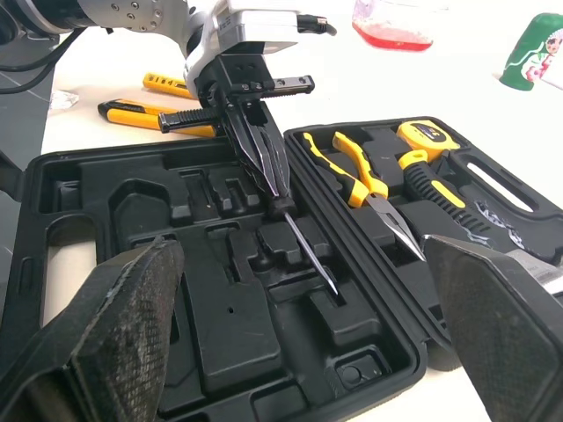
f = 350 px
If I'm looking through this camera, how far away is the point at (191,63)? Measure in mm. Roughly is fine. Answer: 250 millimetres, roughly.
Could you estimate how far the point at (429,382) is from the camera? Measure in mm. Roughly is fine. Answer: It's about 183 millimetres away.
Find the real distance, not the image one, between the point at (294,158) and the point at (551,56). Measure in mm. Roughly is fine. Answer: The distance is about 558 millimetres.
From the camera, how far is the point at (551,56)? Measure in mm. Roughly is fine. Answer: Estimated at 559 millimetres.
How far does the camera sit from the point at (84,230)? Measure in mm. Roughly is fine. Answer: That's 221 millimetres.
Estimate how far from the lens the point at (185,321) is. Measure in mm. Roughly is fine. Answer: The camera is 182 millimetres from the point at (185,321).
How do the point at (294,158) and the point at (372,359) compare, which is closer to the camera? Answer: Looks like the point at (372,359).
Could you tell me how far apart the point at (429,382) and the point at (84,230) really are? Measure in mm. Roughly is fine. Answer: Close to 225 millimetres.
